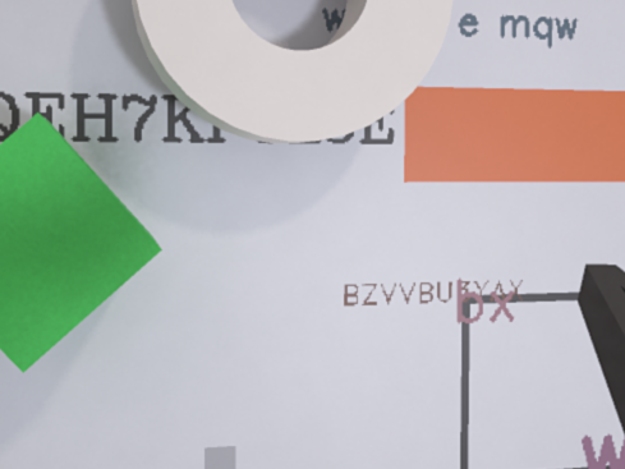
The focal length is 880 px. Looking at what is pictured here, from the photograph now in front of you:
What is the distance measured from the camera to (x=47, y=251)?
0.168 metres

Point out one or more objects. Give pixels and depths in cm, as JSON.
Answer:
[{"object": "block", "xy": [28, 242], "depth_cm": 16.7}]

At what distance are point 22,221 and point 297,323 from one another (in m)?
0.076

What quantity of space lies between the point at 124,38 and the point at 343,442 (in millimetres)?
112

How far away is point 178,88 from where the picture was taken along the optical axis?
0.192m

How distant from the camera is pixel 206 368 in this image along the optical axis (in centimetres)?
21.2

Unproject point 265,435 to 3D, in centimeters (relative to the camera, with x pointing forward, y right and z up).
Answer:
(21.7, -1.2, -4.9)

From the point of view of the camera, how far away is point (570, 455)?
23.7 centimetres

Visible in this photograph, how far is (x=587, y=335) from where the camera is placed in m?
0.235

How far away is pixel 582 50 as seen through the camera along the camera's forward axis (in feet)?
0.750

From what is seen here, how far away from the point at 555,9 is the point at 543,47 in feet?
0.034

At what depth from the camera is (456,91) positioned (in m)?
0.222

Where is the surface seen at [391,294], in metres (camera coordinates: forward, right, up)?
(0.222, 0.020, -0.015)

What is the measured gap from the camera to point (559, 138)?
9.02 inches

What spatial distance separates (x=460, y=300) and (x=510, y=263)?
0.016 metres
